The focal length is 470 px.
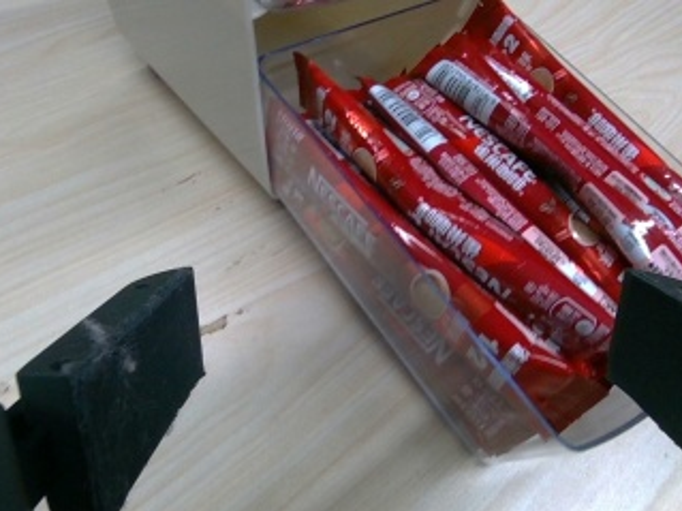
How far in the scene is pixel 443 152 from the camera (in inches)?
6.56

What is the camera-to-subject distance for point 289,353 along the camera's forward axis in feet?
0.63

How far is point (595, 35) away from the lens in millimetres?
344

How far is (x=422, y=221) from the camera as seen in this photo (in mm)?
146

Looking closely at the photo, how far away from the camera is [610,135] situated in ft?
0.58

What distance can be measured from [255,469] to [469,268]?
10.4cm

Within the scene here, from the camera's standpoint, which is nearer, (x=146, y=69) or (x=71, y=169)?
(x=71, y=169)

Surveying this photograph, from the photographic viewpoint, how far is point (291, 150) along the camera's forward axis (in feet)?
0.57

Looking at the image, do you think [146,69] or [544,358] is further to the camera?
[146,69]

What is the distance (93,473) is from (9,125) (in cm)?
26.0

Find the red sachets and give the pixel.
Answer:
(509,214)

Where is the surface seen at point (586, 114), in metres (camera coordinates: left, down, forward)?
(-0.100, -0.057, 0.183)

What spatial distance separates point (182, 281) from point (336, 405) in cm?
10.8

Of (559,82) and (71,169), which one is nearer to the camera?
(559,82)

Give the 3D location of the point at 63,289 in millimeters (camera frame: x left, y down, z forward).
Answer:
(118, 15, 203)

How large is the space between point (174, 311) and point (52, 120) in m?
0.23

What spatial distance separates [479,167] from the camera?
0.569ft

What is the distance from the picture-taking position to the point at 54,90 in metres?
0.27
